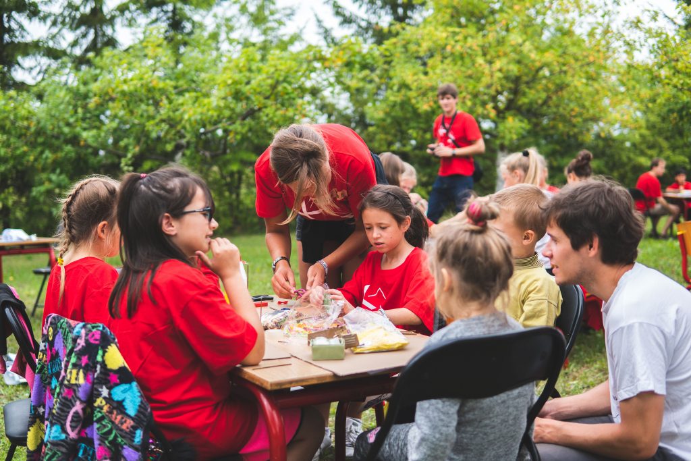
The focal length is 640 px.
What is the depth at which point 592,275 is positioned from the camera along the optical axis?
2.02 metres

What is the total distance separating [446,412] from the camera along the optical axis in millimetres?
1671

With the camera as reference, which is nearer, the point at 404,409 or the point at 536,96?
the point at 404,409

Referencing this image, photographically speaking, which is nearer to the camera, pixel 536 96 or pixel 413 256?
pixel 413 256

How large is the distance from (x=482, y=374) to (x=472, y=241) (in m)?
0.37

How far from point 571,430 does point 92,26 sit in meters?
17.6

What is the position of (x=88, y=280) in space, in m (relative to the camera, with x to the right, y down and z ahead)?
(-1.01, 0.20, 2.54)

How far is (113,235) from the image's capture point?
280cm

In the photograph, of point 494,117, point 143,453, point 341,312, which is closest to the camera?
point 143,453

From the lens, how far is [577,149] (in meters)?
16.7

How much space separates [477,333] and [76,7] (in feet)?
58.3

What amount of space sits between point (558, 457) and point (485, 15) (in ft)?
44.5

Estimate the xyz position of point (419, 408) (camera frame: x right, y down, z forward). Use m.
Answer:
(0.20, 0.47, 1.72)

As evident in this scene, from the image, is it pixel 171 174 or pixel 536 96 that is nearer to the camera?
pixel 171 174

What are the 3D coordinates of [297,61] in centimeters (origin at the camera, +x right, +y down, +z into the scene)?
(-84, -298, 1140)

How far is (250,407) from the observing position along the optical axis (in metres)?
2.20

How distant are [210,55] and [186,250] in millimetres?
11706

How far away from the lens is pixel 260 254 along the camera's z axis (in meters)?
11.4

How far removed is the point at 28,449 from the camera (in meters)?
2.27

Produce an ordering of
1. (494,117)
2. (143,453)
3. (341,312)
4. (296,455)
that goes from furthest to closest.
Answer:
(494,117)
(341,312)
(296,455)
(143,453)

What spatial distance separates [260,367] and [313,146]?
3.85 feet

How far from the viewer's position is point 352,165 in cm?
317

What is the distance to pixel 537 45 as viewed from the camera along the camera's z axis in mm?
13453
